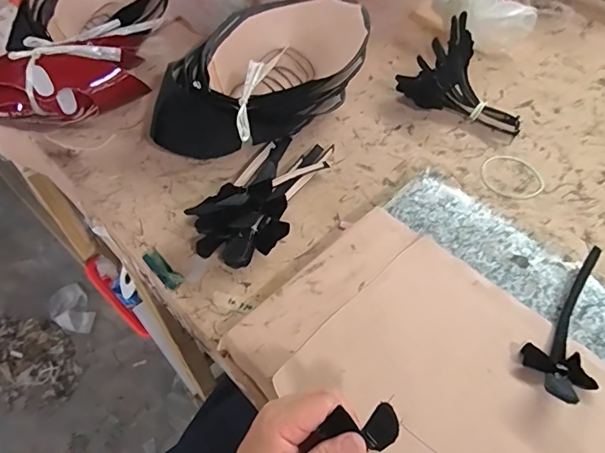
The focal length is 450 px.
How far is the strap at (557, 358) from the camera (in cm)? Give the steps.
Edges: (592, 246), (589, 389)
Real size ≈ 12.5 cm
Size in pixels = √((592 - 589)² + (389 - 246)²) = 143 px
Depth = focal length × real size / size in pixels = 450 × 12.5 / 143 = 39.3 cm
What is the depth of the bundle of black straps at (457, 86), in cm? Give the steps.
Edges: (453, 16), (513, 137)
Real size ≈ 17.0 cm
Size in pixels = √((513 - 453)² + (137 - 16)²) = 135 px
Depth = focal length × real size / size in pixels = 450 × 17.0 / 135 = 56.7 cm
